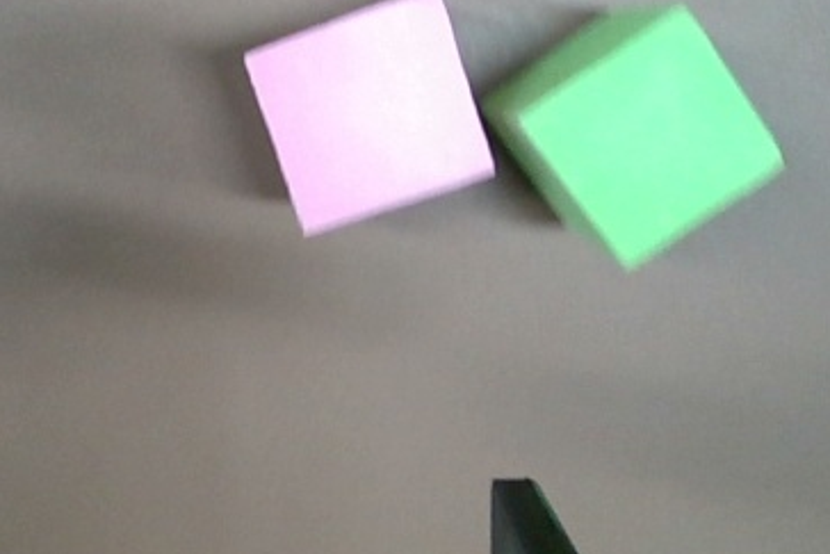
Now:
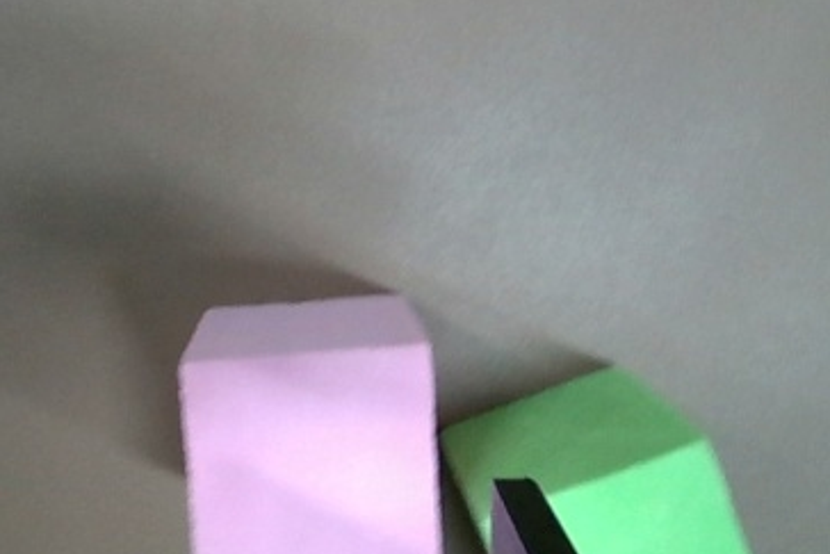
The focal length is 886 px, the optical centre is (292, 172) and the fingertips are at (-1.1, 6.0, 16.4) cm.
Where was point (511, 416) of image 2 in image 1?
[532, 67]
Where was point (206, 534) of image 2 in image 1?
[300, 190]
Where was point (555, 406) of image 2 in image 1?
[566, 48]
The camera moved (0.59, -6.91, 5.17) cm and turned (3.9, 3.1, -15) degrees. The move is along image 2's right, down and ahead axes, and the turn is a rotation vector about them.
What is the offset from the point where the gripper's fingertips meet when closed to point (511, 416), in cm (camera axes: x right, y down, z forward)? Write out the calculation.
Match in image 1: (532, 67)
Lens distortion: small
With the camera's turn undone = (532, 67) rotated by (-3.9, -3.1, 15) degrees = (492, 186)
Shift in y = 186 − 416 = -230 px
Pixels from centre = 186 − 172 = 14 px
Depth = (focal length × move down − pixels from centre × move ahead) ÷ shift = (886 × (-6.91) − 14 × 5.17) ÷ (-230) = (-6122.26 − 72.38) ÷ (-230) = -6194.64 ÷ (-230) = 26.9 cm
Right of the camera = (x − centre x) × depth ÷ focal length = (511 − 292) × 26.9 ÷ 886 = 6.6 cm
Down from the camera = (y − centre y) × depth ÷ focal length = (416 − 172) × 26.9 ÷ 886 = 7.4 cm
Offset = (right, down, depth) − fingertips = (6.6, 7.4, 26.9) − (-1.1, 6.0, 16.4) = (7.7, 1.4, 10.5) cm
If I closed now, would that point be between the fingertips? no
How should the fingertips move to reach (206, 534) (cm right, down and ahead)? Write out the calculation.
Match in image 1: (300, 190)
Lens distortion: small
With the camera's turn undone = (300, 190) rotated by (-3.9, -3.1, 15) degrees = (240, 245)
Shift in y = 245 − 534 = -289 px
Pixels from centre = 245 − 172 = 73 px
Depth = (focal length × move down − pixels from centre × move ahead) ÷ shift = (886 × (-6.91) − 73 × 5.17) ÷ (-289) = (-6122.26 − 377.41) ÷ (-289) = -6499.67 ÷ (-289) = 22.5 cm
Right of the camera = (x − centre x) × depth ÷ focal length = (206 − 292) × 22.5 ÷ 886 = -2.2 cm
Down from the camera = (y − centre y) × depth ÷ focal length = (534 − 172) × 22.5 ÷ 886 = 9.2 cm
Offset = (right, down, depth) − fingertips = (-2.2, 9.2, 22.5) − (-1.1, 6.0, 16.4) = (-1.1, 3.2, 6.1) cm
If I closed now, would that point be between the fingertips? no
